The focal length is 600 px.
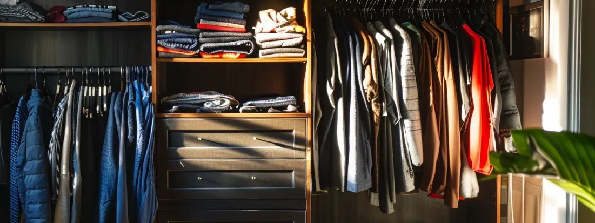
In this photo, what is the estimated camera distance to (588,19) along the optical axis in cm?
278

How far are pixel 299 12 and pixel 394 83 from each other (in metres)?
0.65

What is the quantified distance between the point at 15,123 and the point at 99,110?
0.40 metres

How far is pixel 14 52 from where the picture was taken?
10.4 ft

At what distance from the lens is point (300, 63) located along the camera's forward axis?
3284mm

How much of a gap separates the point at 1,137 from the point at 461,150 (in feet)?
7.39

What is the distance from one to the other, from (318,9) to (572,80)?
1.31m

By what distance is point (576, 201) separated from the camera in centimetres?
276

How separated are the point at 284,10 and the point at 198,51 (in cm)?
48

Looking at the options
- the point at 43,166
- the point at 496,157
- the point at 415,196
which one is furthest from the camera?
the point at 415,196

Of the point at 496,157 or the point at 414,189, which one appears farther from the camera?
the point at 414,189

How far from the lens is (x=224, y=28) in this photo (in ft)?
9.87

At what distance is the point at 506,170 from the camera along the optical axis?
130 cm

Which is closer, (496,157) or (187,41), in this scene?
(496,157)

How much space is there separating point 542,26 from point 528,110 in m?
0.45

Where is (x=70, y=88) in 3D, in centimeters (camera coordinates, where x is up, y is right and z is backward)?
(11, -110, -281)

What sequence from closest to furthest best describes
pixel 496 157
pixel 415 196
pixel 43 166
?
pixel 496 157
pixel 43 166
pixel 415 196

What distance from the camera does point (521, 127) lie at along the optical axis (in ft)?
10.3

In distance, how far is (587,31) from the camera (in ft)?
9.15

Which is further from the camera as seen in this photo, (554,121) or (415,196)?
(415,196)

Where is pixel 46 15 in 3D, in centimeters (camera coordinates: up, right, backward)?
(49, -127, -291)

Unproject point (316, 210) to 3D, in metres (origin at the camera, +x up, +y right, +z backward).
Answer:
(-0.56, 0.10, -3.45)

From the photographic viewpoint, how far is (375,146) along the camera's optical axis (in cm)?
306
